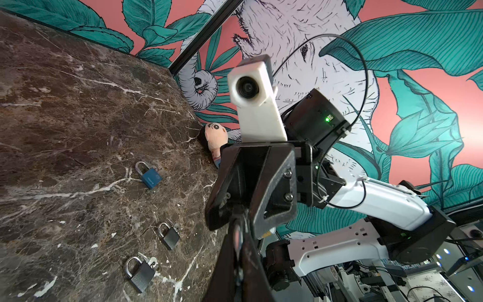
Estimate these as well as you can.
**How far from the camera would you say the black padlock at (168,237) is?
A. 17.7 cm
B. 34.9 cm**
B.

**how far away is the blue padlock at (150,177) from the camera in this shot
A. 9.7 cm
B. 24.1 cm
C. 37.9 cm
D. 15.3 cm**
C.

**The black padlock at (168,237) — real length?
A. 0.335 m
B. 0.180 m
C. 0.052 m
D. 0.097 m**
C.

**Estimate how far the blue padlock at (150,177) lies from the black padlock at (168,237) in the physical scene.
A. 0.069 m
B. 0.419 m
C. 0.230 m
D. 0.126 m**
D.

